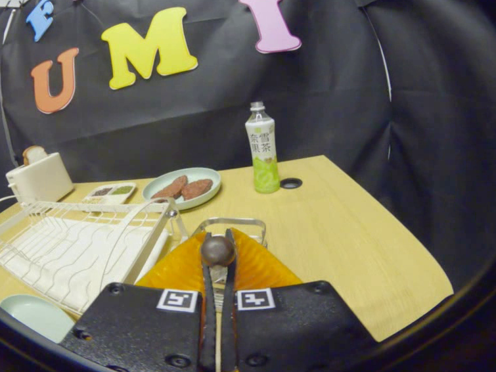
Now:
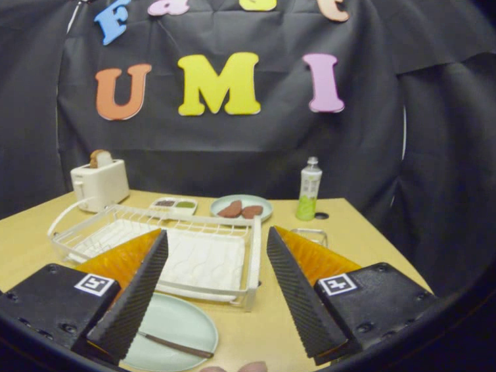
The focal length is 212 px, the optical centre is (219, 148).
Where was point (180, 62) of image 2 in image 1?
[104, 36]
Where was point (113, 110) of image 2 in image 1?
[50, 102]
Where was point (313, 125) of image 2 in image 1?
[267, 70]
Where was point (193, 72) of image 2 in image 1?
[117, 42]
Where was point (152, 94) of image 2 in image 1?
[82, 76]
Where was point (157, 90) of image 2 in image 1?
[87, 70]
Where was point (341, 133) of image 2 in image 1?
[306, 76]
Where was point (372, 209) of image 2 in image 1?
[366, 164]
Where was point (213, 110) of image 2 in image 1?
[145, 75]
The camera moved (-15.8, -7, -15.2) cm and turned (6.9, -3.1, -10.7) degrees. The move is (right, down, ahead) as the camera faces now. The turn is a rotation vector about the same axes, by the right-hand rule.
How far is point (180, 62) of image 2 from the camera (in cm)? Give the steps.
In image 1: (104, 36)
Lens distortion: too large to triangulate
Estimated depth ≈ 88.7 cm
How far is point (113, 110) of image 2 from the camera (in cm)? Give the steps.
In image 1: (50, 102)
Lens distortion: too large to triangulate
Estimated depth ≈ 93.7 cm
